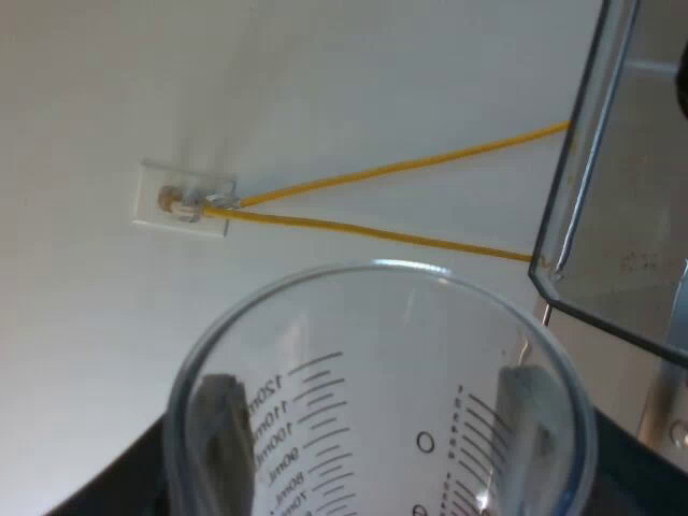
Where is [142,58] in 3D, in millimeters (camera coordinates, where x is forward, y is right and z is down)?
(803, -257, -264)

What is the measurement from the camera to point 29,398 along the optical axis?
0.838 m

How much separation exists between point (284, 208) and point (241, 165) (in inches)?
3.11

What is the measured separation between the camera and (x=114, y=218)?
826 millimetres

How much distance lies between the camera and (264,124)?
2.808 feet

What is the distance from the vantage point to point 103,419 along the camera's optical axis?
2.855 feet

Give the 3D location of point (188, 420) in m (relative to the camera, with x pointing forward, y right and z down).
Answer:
(0.096, -0.024, 0.022)

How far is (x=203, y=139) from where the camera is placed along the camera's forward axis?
2.750 feet

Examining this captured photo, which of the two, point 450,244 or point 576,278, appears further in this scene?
point 450,244

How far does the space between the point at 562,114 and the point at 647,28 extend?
836 mm

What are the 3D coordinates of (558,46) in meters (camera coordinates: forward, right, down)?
(0.928, 0.290, -0.322)

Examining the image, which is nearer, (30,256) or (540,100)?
(30,256)

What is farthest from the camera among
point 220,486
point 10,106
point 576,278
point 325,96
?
point 325,96

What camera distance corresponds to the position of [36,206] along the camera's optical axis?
79.9 centimetres

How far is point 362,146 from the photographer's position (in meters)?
0.897

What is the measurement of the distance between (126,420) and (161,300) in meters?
0.171

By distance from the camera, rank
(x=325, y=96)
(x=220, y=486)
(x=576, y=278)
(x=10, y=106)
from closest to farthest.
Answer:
(x=220, y=486) → (x=576, y=278) → (x=10, y=106) → (x=325, y=96)

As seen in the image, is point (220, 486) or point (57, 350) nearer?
point (220, 486)

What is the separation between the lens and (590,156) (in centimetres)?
17.8

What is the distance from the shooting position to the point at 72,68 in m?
0.784

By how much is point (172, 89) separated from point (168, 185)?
0.389 ft

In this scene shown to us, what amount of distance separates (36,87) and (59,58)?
0.044m

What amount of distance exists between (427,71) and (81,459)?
27.57 inches
